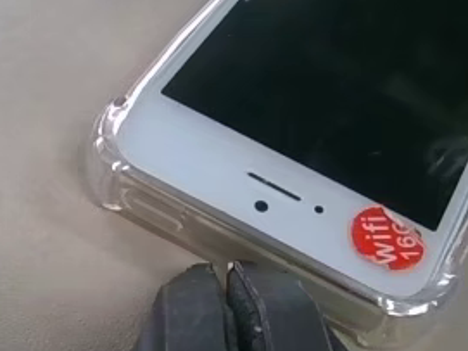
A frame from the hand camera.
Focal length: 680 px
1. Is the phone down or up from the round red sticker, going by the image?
up
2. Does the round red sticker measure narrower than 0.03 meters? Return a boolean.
True
